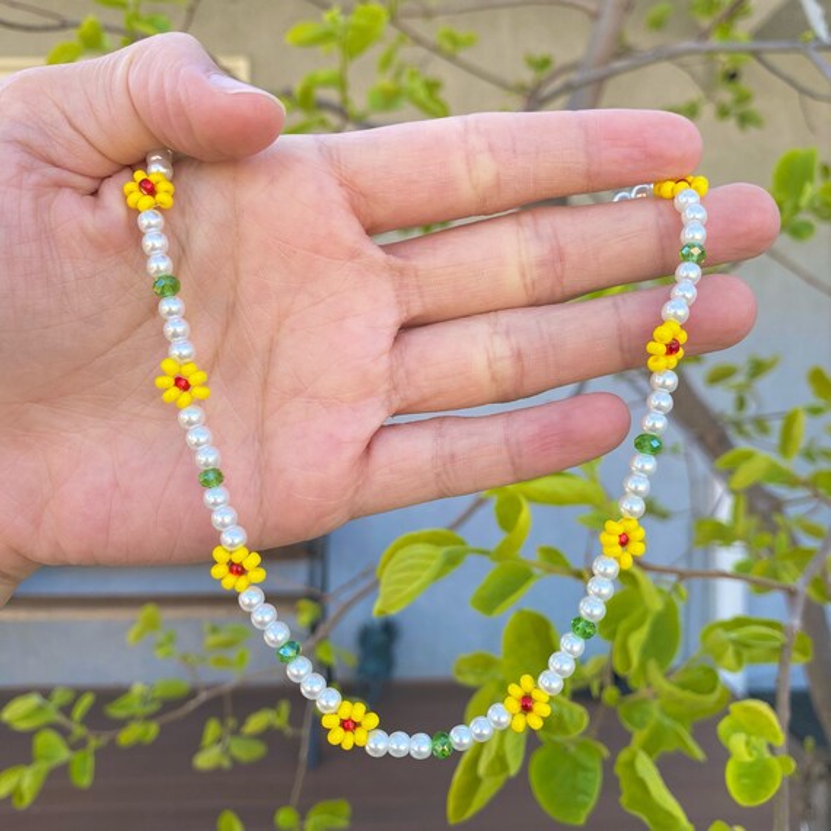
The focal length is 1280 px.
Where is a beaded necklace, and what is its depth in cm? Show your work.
Location: (251, 569)
Endpoints: (164, 398), (645, 547)
Span in the image = √((645 - 164)² + (547 - 398)²) = 504 px
Actual span ≈ 11.3 cm
Distance = focal length × actual span / span in the image = 1280 × 11.3 / 504 = 28.7 cm
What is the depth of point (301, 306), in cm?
29.7
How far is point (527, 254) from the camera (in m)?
0.295
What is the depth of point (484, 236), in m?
0.295
